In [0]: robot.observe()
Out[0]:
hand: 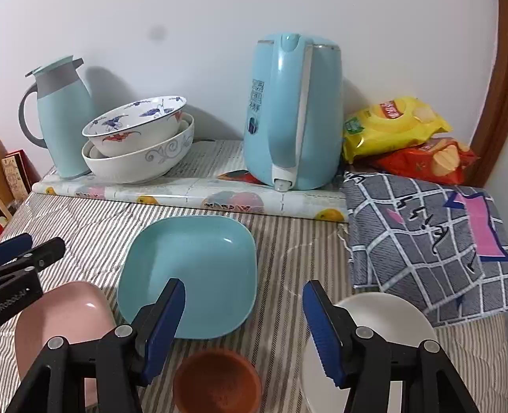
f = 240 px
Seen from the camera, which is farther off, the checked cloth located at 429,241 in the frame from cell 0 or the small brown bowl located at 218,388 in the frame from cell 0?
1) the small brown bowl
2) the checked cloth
2) the checked cloth
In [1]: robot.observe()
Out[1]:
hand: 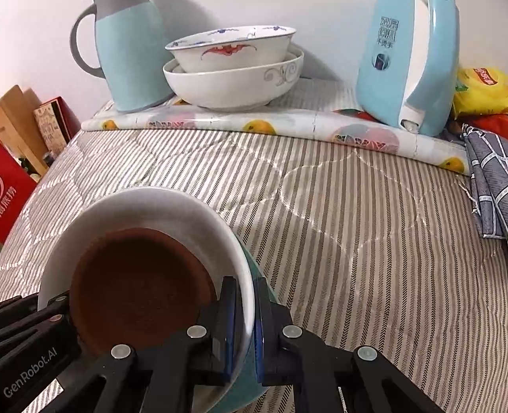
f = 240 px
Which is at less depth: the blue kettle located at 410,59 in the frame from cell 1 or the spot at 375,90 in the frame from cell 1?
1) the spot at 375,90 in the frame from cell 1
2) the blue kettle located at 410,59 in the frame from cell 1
2) the blue kettle located at 410,59 in the frame from cell 1
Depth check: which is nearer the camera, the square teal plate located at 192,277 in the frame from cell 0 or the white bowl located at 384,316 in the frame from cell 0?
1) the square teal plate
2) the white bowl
2) the white bowl
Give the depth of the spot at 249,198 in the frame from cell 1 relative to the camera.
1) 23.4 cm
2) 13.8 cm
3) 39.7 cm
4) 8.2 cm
1) 23.4 cm
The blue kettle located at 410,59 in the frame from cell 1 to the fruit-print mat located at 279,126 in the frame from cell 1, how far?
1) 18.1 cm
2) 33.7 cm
1) 18.1 cm
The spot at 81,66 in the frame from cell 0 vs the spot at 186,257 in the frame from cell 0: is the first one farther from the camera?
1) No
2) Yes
2) Yes
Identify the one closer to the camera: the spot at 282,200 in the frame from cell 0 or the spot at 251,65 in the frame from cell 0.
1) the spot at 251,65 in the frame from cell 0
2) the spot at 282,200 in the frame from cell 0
2) the spot at 282,200 in the frame from cell 0
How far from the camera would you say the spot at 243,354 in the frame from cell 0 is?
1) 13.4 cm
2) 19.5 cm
2) 19.5 cm
